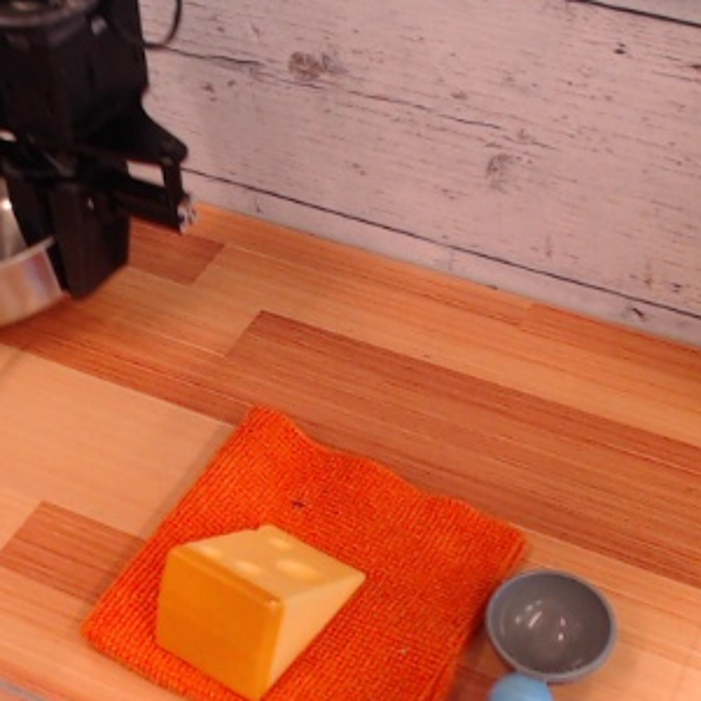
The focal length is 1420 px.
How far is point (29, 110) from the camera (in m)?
0.465
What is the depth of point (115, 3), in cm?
45.9
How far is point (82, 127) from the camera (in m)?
0.468
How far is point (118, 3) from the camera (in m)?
0.460
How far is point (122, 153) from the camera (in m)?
0.458
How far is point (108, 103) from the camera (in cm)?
47.5
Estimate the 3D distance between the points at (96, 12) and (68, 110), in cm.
3.2
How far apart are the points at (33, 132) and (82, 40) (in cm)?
3.6
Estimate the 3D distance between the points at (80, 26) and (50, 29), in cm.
1.7
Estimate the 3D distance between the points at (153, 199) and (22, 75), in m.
0.057
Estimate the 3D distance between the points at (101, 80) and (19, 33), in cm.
3.4
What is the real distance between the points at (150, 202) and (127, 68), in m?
0.048
